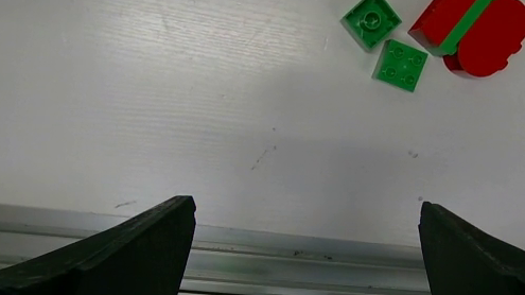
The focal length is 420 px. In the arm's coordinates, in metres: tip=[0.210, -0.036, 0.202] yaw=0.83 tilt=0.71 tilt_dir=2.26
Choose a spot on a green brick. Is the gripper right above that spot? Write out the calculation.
Green brick: pixel (400, 67)
Going straight down, the gripper lands at: (288, 139)
Error right in the picture ~ 0.085 m
Error up in the picture ~ 0.056 m
Picture right, in the arm's axes = (cos(yaw), sin(yaw)) = (cos(0.83), sin(0.83)) = (0.675, 0.738)
Picture up, in the arm's axes = (-sin(yaw), cos(yaw)) = (-0.738, 0.675)
Move = error right * picture right + error up * picture up = 0.085 * (0.675, 0.738) + 0.056 * (-0.738, 0.675) = (0.016, 0.101) m
Target = tip + move = (0.210, -0.036) + (0.016, 0.101) = (0.226, 0.065) m
Distance to move = sqrt(0.016**2 + 0.101**2) = 0.102 m
Lined up (within 0.02 m)? 0.102 >= 0.02, so no
